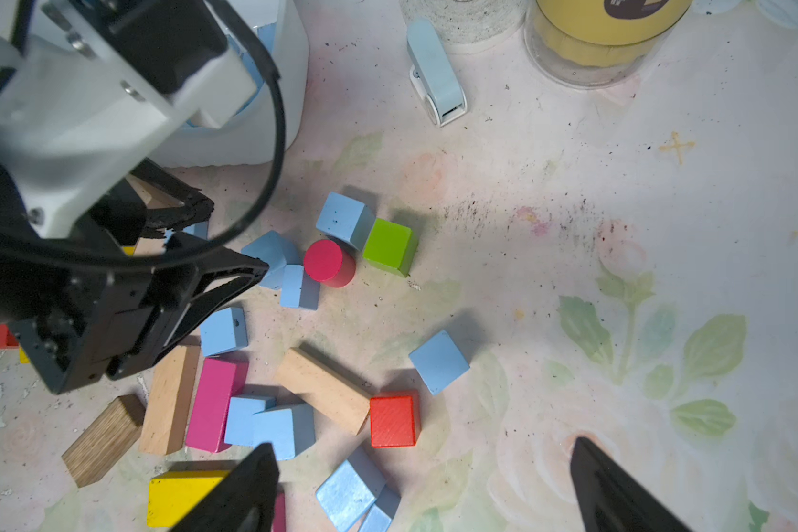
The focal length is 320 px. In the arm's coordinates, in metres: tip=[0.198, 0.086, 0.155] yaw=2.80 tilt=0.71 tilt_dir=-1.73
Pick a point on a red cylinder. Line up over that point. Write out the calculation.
Red cylinder: at (327, 261)
Where the gripper would land: (448, 392)
Gap right in the picture ≈ -0.085 m
Gap up in the picture ≈ 0.087 m
Picture right, in the arm's axes = (cos(yaw), sin(yaw)) = (cos(2.80), sin(2.80)) = (-0.942, 0.335)
Picture up, in the arm's axes = (-sin(yaw), cos(yaw)) = (-0.335, -0.942)
Move = gap right × picture right + gap up × picture up = -0.085 × (-0.942, 0.335) + 0.087 × (-0.335, -0.942) = (0.051, -0.110) m
New position = tip + move = (0.198, 0.086) + (0.051, -0.110) = (0.249, -0.024) m
Distance to move = √(0.051² + (-0.110)²) = 0.121 m
Already lined up (within 0.02 m)? 0.121 ≥ 0.02, so no
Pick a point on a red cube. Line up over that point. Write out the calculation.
Red cube: at (394, 407)
Where the gripper would land: (448, 392)
Gap right in the picture ≈ -0.033 m
Gap up in the picture ≈ -0.005 m
Picture right, in the arm's axes = (cos(yaw), sin(yaw)) = (cos(2.80), sin(2.80)) = (-0.942, 0.335)
Picture up, in the arm's axes = (-sin(yaw), cos(yaw)) = (-0.335, -0.942)
Move = gap right × picture right + gap up × picture up = -0.033 × (-0.942, 0.335) + (-0.005) × (-0.335, -0.942) = (0.033, -0.006) m
New position = tip + move = (0.198, 0.086) + (0.033, -0.006) = (0.231, 0.080) m
Distance to move = √(0.033² + (-0.006)²) = 0.034 m
Already lined up (within 0.02 m)? 0.034 ≥ 0.02, so no
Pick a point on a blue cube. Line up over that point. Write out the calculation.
Blue cube: at (439, 361)
Where the gripper would land: (448, 392)
Gap right in the picture ≈ -0.004 m
Gap up in the picture ≈ 0.022 m
Picture right, in the arm's axes = (cos(yaw), sin(yaw)) = (cos(2.80), sin(2.80)) = (-0.942, 0.335)
Picture up, in the arm's axes = (-sin(yaw), cos(yaw)) = (-0.335, -0.942)
Move = gap right × picture right + gap up × picture up = -0.004 × (-0.942, 0.335) + 0.022 × (-0.335, -0.942) = (-0.004, -0.022) m
New position = tip + move = (0.198, 0.086) + (-0.004, -0.022) = (0.194, 0.064) m
Distance to move = √((-0.004)² + (-0.022)²) = 0.022 m
Already lined up (within 0.02 m)? 0.022 ≥ 0.02, so no
